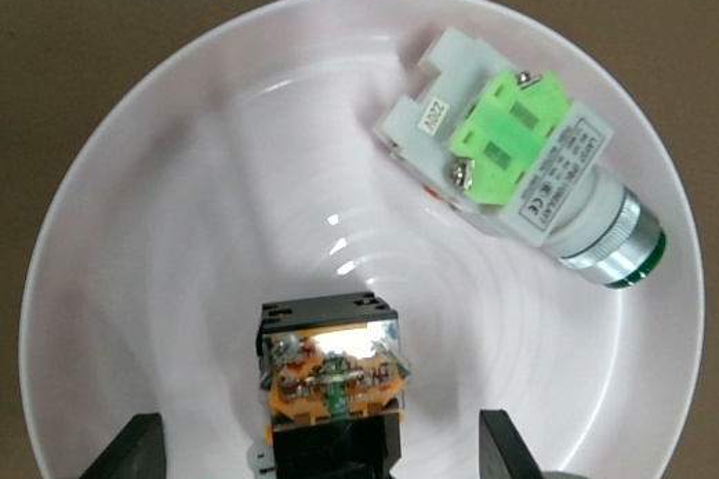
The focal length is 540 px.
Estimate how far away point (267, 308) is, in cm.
14.5
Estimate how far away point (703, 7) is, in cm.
17.0
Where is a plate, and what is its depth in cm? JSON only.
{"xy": [235, 187], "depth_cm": 14.2}
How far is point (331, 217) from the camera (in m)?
0.15
